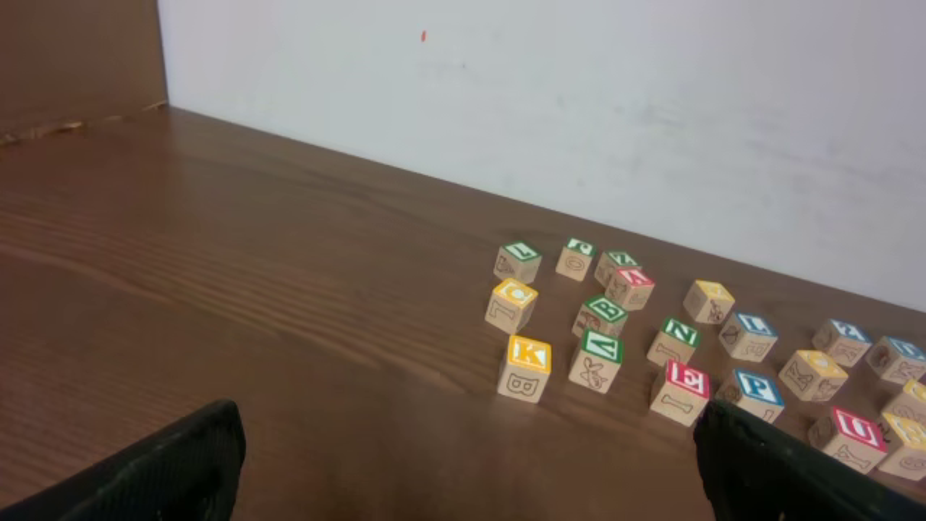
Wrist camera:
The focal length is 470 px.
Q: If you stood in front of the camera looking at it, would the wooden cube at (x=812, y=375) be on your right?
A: No
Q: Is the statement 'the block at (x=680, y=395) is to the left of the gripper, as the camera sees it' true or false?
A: False
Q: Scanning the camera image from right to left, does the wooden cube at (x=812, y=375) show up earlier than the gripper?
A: Yes
